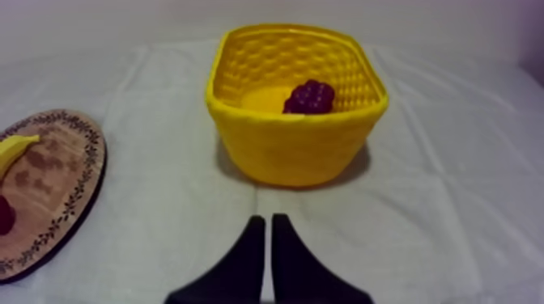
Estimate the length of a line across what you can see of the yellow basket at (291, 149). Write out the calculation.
Physical size ≈ 16.0 cm
Opposite edges: (207, 94), (379, 116)
Size in the image = √((379 - 207)² + (116 - 94)²) = 173 px
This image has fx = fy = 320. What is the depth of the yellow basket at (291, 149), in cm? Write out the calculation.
Distance = focal length · physical size / size in the image = 320 · 16.0 / 173 = 29.6 cm
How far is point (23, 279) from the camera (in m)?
0.231
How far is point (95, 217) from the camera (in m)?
0.298
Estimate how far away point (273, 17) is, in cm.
59.7
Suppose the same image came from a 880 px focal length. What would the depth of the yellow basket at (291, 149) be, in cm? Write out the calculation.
Distance = focal length · physical size / size in the image = 880 · 16.0 / 173 = 81.4 cm
